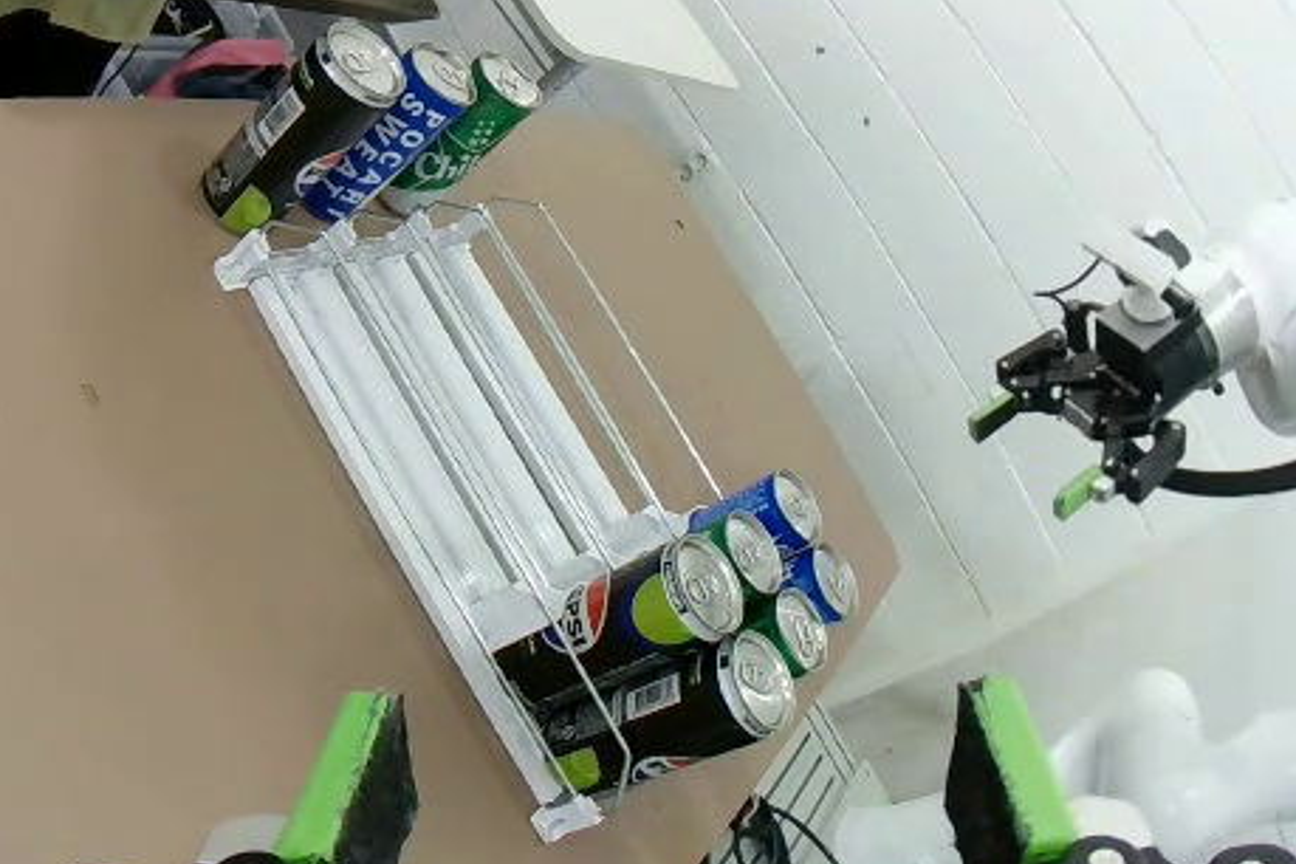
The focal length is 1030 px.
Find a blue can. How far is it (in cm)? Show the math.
Position in the image: (439, 88)
Edge pixels: (312, 213), (458, 56)
Size in pixels = sqrt((458 - 312)^2 + (213 - 56)^2) = 214 px
Physical size: about 13.3 cm
Distance = focal length * physical size / size in pixels = 1030 * 13.3 / 214 = 64.0 cm
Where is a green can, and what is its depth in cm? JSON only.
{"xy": [509, 94], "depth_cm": 64.7}
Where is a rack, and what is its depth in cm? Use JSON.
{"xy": [402, 323], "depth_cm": 65.6}
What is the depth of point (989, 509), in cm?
188.7
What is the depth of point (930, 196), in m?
1.841
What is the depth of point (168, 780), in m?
0.403
